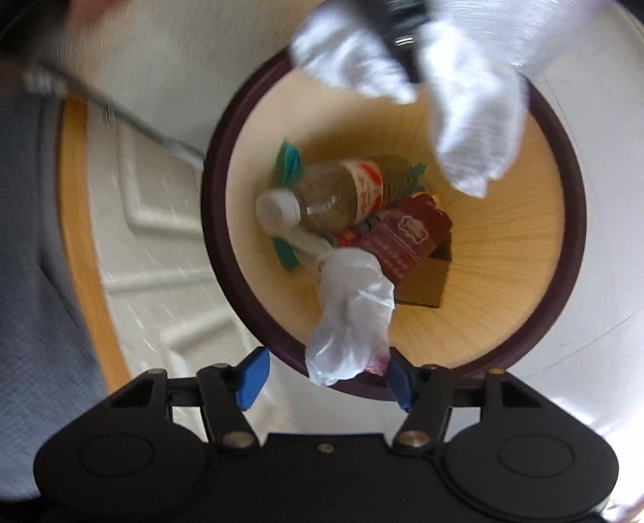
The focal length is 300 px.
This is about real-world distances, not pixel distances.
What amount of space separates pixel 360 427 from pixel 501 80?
0.765 meters

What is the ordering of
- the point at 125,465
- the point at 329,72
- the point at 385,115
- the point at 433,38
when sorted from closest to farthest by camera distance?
the point at 125,465 < the point at 433,38 < the point at 329,72 < the point at 385,115

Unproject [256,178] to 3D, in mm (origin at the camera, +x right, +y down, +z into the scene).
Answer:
(-55, -76, 214)

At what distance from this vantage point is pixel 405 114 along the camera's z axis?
0.230 m

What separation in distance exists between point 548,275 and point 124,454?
0.750 ft

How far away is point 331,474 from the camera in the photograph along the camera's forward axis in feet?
0.159

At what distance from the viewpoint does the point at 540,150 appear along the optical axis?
0.501 feet

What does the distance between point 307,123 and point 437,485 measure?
0.804ft

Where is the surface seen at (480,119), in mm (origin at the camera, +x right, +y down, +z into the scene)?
(69, -73, 110)

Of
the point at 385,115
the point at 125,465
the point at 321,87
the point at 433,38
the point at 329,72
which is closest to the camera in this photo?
the point at 125,465

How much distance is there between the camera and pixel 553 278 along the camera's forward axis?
0.159m

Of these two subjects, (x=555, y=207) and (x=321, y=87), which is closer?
(x=555, y=207)

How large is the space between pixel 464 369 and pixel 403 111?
0.701ft

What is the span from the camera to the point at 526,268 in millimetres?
183

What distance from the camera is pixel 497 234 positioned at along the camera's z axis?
217 mm

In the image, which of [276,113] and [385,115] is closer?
[276,113]

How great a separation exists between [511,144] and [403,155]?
0.561 ft

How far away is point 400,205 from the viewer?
0.786 feet

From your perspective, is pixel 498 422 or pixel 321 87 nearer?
pixel 498 422

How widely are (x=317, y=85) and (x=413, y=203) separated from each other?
0.123 meters

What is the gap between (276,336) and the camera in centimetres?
18.7

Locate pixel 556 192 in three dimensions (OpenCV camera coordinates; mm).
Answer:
(154, -59, 155)

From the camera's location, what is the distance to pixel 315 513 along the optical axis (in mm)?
40
